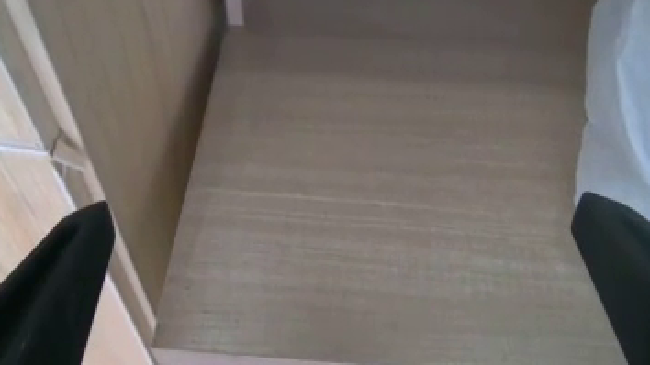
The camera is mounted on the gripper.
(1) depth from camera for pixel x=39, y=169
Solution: 33.8cm.
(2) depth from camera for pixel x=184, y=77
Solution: 51.9cm.
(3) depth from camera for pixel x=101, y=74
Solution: 36.1cm.
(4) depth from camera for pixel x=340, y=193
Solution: 45.7cm.
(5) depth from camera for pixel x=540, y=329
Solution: 39.5cm.
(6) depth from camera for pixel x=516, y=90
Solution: 54.0cm.
